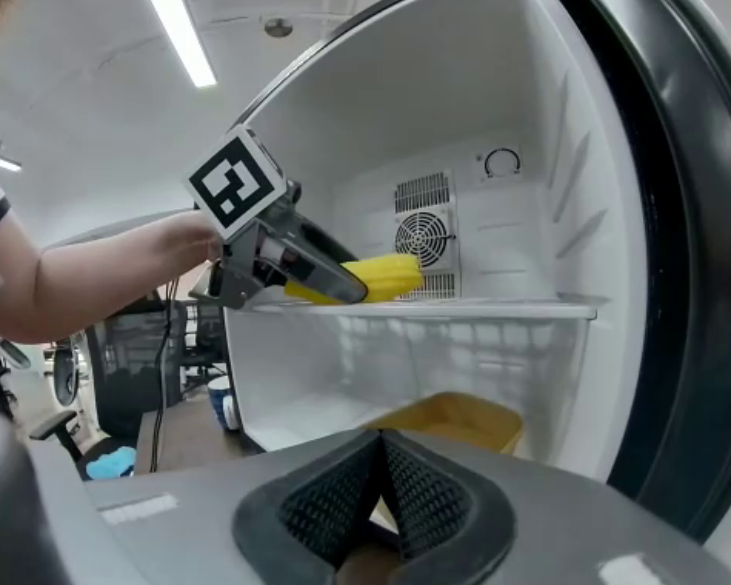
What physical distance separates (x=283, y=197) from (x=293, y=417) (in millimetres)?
308

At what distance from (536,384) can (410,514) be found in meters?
0.27

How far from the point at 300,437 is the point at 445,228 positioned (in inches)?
13.89

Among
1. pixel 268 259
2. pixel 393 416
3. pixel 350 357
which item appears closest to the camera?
pixel 268 259

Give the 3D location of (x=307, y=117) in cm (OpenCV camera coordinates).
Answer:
(-7.7, -22.2, 25.7)

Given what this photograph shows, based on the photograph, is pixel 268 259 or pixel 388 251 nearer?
pixel 268 259

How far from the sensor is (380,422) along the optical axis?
231 millimetres

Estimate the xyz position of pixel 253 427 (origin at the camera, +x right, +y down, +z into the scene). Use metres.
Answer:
(-0.168, 0.195, 0.295)

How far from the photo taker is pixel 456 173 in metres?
0.30

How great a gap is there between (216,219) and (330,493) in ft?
0.63

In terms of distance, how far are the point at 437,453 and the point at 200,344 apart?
122.62 inches

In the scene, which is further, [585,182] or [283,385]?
[283,385]

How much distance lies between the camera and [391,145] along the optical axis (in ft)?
1.05

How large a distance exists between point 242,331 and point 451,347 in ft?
0.98

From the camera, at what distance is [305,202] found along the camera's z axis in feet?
1.28

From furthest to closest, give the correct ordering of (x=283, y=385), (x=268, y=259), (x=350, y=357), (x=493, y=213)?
(x=350, y=357) → (x=283, y=385) → (x=493, y=213) → (x=268, y=259)

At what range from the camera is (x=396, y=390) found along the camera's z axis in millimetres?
375

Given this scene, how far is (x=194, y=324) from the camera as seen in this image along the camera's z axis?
249.2 centimetres

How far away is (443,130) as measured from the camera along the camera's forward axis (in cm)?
27.5

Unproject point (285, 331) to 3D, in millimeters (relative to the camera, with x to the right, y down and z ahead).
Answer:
(-126, 61, 354)

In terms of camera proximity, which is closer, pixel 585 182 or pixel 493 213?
pixel 585 182

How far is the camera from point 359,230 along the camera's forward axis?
41.0 cm

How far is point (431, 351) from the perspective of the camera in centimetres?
33.5
